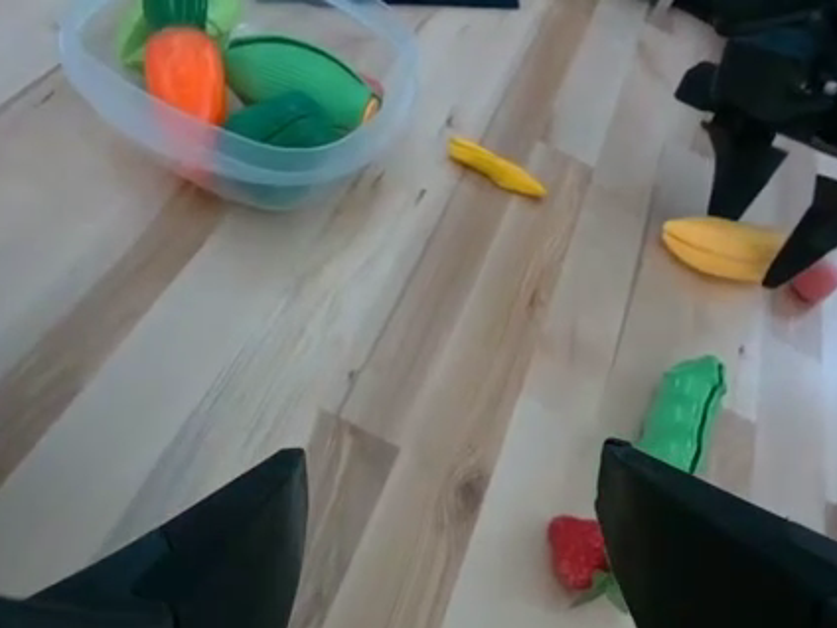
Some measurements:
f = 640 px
In real life, the banana @ column 727, row 247 is about 7.0 centimeters long.
Side to side, the width of the banana @ column 727, row 247 is about 3.5 centimeters.
Checking the banana @ column 727, row 247 against the orange carrot @ column 182, row 52, the farther from the camera turns out to be the banana.
